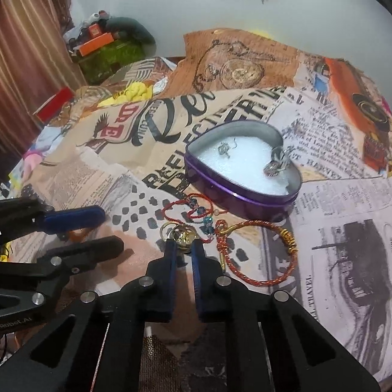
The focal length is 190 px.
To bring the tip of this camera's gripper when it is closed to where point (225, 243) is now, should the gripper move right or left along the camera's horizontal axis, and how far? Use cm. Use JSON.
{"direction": "right", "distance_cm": 3.1}

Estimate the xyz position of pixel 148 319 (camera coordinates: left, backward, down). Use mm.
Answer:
(18, -62, 51)

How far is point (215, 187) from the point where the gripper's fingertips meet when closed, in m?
0.05

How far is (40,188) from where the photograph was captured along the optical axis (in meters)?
0.20

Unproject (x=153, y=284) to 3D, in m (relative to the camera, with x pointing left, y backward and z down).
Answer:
(0.018, -0.071, 0.038)

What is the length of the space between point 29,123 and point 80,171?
1.65 m

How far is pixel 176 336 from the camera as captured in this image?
8.6cm

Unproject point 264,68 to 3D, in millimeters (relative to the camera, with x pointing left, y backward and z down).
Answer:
(-198, -401, -353)

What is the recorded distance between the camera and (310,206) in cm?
15.0

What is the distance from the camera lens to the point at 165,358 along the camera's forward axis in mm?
74

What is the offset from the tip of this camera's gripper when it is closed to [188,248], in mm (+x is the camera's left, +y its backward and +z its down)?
(-4, -3, -1)

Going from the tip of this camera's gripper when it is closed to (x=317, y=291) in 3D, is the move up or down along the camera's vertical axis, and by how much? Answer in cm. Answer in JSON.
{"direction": "down", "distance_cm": 3.1}

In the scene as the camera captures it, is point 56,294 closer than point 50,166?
Yes

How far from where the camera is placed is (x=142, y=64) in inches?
32.90

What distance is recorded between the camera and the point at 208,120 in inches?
9.00

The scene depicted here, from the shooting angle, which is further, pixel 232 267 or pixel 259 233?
pixel 259 233

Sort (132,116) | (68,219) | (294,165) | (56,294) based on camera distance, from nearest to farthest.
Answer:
(56,294) < (68,219) < (294,165) < (132,116)

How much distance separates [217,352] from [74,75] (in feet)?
6.53

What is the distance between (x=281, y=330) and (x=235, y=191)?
0.10 metres

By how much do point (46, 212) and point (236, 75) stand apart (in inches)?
21.02

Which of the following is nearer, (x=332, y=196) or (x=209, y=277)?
(x=209, y=277)

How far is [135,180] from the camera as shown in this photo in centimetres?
18.7

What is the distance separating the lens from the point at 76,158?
0.710 ft

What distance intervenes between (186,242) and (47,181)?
22.1cm

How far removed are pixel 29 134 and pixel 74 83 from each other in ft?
2.10

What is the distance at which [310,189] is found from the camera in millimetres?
161

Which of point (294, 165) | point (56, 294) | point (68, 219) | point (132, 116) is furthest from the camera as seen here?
point (132, 116)
